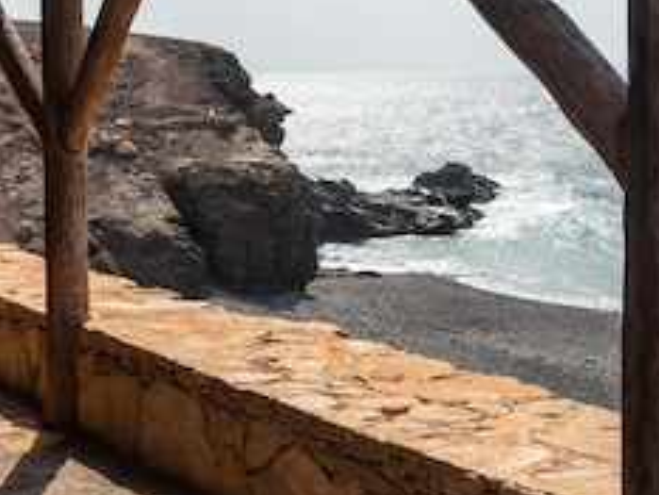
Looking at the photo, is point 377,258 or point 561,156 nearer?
point 377,258

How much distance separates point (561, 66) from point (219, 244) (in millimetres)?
20453

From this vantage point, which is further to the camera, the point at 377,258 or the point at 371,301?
the point at 377,258

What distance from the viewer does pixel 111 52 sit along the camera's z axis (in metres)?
5.10

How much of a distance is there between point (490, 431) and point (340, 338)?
1.54 meters

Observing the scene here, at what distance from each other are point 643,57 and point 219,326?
3120 mm

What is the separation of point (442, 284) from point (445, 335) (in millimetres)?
5413

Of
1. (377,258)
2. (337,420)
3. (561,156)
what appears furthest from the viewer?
(561,156)

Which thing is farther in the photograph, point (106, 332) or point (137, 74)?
point (137, 74)

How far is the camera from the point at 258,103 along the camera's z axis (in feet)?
98.3

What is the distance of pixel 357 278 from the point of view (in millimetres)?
26624

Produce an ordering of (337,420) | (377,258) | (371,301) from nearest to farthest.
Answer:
(337,420), (371,301), (377,258)

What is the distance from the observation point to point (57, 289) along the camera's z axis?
18.5 ft

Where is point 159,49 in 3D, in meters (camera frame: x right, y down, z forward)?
(-3.90, -4.55, 28.46)

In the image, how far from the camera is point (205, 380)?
4.70 metres

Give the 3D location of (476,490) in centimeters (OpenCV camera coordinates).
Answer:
(40, 66, 345)

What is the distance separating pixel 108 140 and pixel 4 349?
57.4ft

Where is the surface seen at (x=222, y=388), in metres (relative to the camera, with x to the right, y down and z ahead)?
(-0.40, 0.52, 4.60)

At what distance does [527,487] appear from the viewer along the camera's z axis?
3.35m

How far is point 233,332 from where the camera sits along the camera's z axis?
5428 mm

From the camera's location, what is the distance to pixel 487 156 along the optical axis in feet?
212

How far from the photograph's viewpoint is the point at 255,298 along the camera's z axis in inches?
915

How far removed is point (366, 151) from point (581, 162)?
50.5 ft
